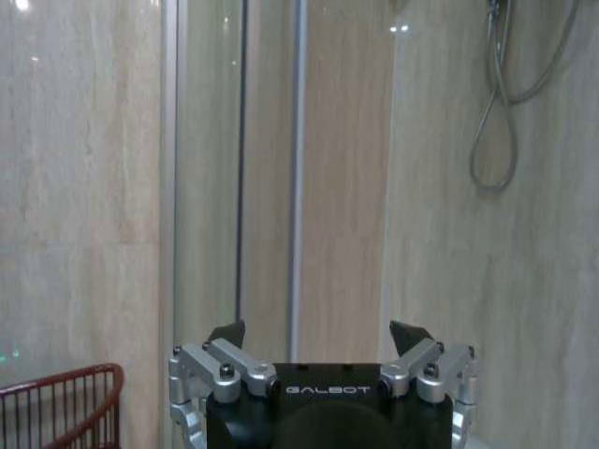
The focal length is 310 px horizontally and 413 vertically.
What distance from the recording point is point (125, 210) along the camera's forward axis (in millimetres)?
723

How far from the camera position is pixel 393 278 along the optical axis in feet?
4.23

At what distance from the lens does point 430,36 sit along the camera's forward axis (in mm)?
1129

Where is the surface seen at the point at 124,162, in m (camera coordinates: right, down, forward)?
(-0.416, -0.114, 0.714)

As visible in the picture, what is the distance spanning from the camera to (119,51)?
693mm

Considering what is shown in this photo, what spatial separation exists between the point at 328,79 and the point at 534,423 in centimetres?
102.4

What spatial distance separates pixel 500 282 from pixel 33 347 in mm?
1235

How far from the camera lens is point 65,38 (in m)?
0.64

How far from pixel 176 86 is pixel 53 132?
26.2cm

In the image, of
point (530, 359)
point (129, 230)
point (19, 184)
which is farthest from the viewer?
point (530, 359)

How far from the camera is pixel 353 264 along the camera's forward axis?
120.6 centimetres

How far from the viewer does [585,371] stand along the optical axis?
2.573ft

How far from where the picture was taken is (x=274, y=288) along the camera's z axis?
948 mm

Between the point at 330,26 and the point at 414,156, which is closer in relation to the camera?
the point at 330,26

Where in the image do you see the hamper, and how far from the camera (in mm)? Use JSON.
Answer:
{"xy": [65, 398], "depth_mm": 663}

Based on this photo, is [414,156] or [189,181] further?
[414,156]

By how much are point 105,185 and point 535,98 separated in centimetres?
115.1

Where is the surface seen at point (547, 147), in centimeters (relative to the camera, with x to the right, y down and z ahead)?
(69.2, -16.6, 83.9)
